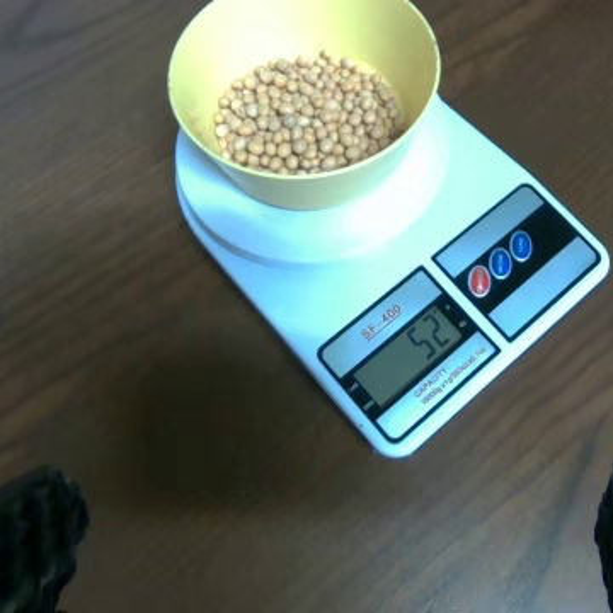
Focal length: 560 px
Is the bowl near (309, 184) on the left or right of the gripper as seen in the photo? left
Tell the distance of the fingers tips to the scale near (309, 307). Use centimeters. 17.0
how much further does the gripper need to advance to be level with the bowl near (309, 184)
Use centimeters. 15.3
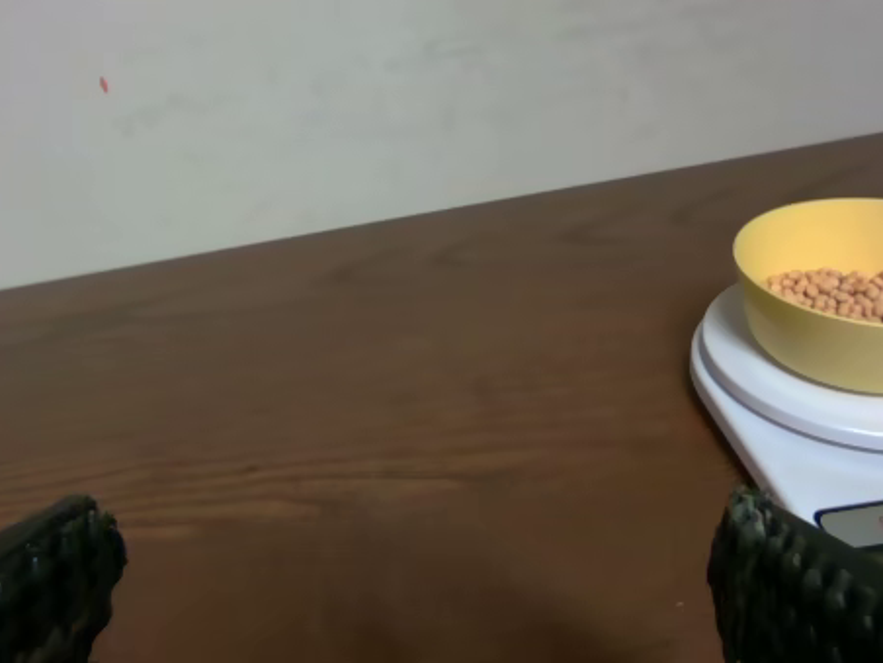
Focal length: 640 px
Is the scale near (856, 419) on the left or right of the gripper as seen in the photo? right
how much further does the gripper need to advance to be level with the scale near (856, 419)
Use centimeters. 15.0
